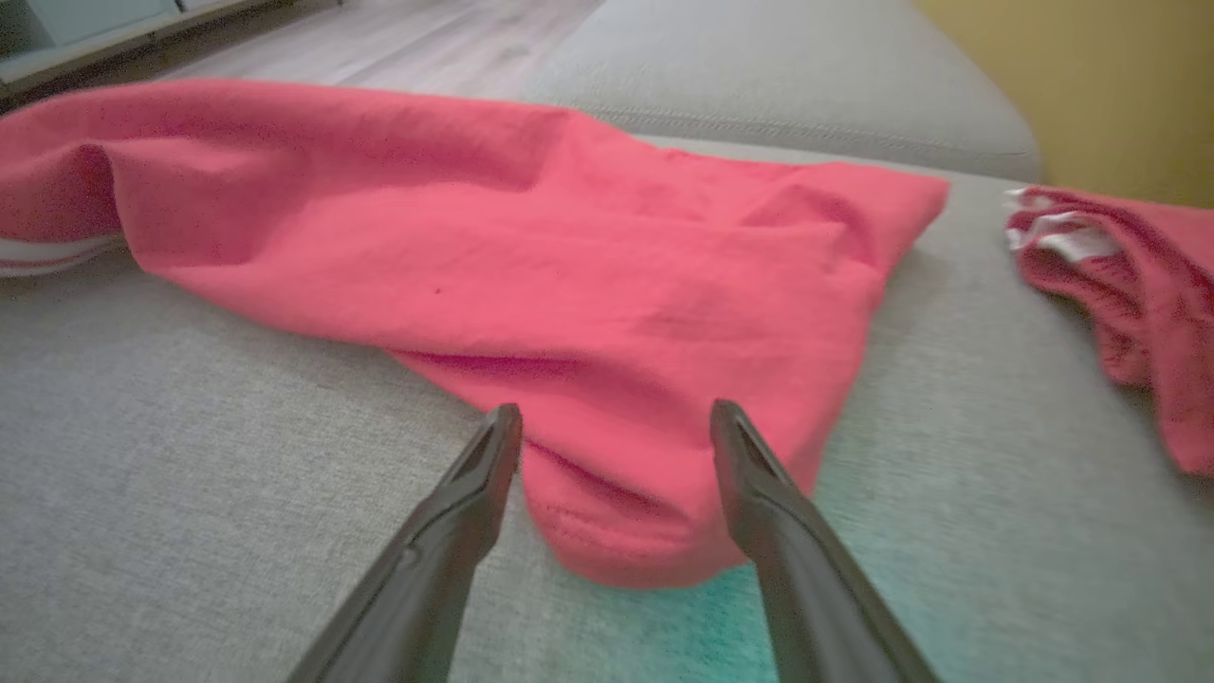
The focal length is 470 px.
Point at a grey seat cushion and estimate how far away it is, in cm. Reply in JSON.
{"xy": [836, 77], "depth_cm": 45.4}
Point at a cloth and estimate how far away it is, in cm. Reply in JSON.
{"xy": [604, 278], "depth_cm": 13.2}
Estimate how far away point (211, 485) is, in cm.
13.5
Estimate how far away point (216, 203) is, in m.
0.172
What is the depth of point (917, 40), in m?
0.562
